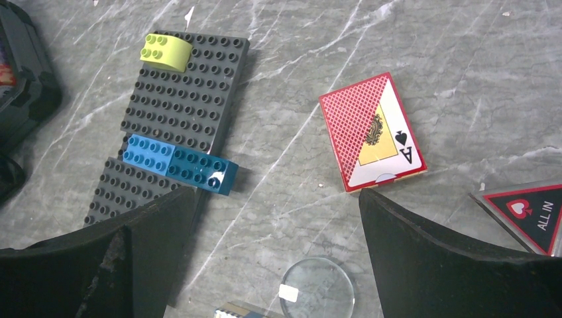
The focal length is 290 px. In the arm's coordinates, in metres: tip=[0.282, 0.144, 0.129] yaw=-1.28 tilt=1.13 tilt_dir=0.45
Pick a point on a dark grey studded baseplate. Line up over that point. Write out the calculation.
Dark grey studded baseplate: pixel (178, 110)
Spot straight below the gripper: (323, 207)
Offset right in the picture ≈ -0.147 m
Offset up in the picture ≈ 0.102 m
Picture right, in the arm's axes = (cos(yaw), sin(yaw)) = (cos(-1.28), sin(-1.28)) = (0.287, -0.958)
Picture up, in the arm's axes = (-sin(yaw), cos(yaw)) = (0.958, 0.287)
Move = offset right × picture right + offset up × picture up = -0.147 × (0.287, -0.958) + 0.102 × (0.958, 0.287) = (0.056, 0.170) m
Goal = tip + move = (0.282, 0.144) + (0.056, 0.170) = (0.338, 0.314) m
Distance to move = √(0.056² + 0.170²) = 0.179 m
Already lined up (within 0.02 m)? 0.179 ≥ 0.02, so no
